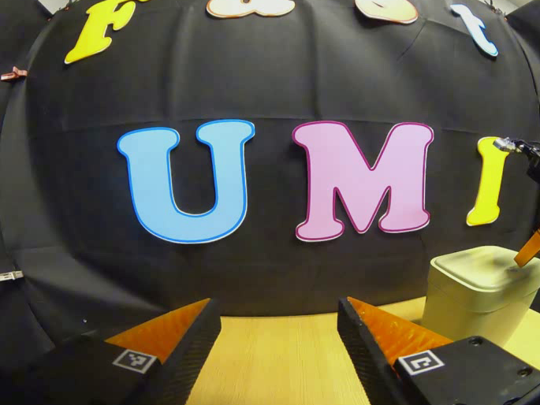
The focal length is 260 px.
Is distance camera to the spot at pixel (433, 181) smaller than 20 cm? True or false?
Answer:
false
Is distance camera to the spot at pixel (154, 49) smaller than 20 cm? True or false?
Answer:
false
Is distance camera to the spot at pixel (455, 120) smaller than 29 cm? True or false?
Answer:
false
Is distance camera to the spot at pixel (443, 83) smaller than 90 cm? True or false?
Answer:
true
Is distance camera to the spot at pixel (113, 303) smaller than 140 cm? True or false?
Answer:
true
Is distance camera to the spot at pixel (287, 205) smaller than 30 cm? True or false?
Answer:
false
